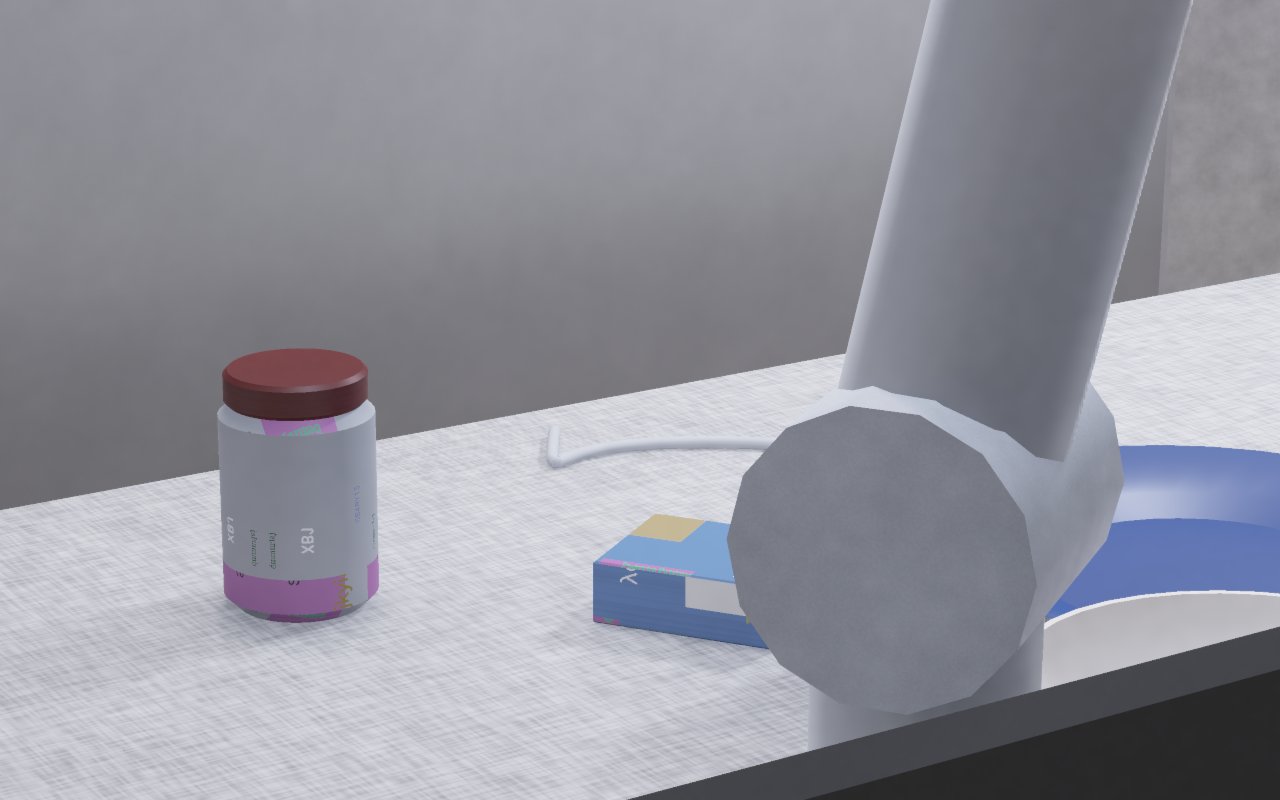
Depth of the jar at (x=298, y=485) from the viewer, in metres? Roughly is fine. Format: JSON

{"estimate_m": 1.3}

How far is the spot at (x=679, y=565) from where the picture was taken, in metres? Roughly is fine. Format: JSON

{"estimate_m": 1.3}

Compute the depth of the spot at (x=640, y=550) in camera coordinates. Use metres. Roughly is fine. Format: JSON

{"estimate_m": 1.4}

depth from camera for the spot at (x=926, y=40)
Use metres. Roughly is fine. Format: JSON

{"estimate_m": 1.0}

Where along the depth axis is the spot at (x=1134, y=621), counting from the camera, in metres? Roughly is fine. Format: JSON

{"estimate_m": 1.2}

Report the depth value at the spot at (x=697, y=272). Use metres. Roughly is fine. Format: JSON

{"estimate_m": 1.9}

